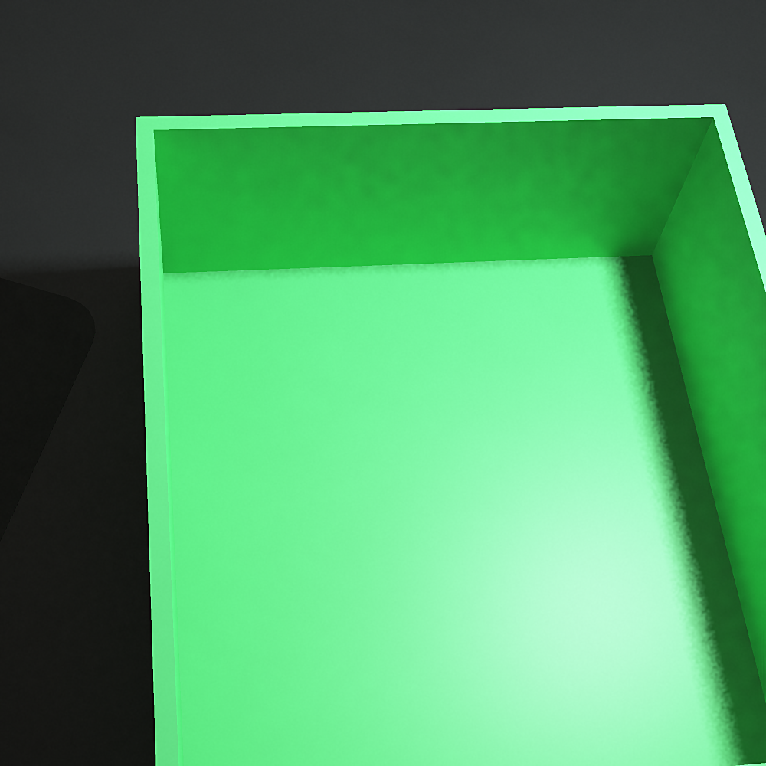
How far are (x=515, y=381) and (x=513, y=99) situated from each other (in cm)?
14.8

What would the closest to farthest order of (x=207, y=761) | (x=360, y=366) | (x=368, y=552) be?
(x=207, y=761), (x=368, y=552), (x=360, y=366)

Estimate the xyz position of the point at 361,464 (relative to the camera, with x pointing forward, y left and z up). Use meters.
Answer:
(0.519, 0.008, -0.030)

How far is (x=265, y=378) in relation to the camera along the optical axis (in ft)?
1.750

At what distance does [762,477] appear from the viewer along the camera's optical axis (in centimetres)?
48.0

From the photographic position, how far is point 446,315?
556 millimetres

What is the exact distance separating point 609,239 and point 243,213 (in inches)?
5.93

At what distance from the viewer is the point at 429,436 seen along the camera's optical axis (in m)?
0.528

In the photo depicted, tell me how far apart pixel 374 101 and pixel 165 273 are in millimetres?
130

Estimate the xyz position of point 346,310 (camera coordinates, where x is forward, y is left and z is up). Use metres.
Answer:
(0.553, 0.014, 0.029)

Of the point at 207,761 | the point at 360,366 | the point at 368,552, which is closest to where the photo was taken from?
the point at 207,761

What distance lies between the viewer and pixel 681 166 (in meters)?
0.531

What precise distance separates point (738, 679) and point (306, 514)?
0.163m

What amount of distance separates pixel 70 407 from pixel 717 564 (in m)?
0.247

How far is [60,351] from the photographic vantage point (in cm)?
53.4

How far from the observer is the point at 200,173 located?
50.3cm

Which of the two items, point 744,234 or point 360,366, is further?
point 360,366

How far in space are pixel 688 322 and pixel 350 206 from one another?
13.9 cm

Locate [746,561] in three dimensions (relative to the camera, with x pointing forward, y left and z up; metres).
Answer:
(0.498, -0.129, -0.063)

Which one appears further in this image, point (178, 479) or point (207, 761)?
point (178, 479)

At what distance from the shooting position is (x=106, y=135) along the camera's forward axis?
23.21 inches

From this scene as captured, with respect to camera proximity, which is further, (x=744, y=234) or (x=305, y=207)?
(x=305, y=207)

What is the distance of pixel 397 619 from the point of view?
19.26 inches
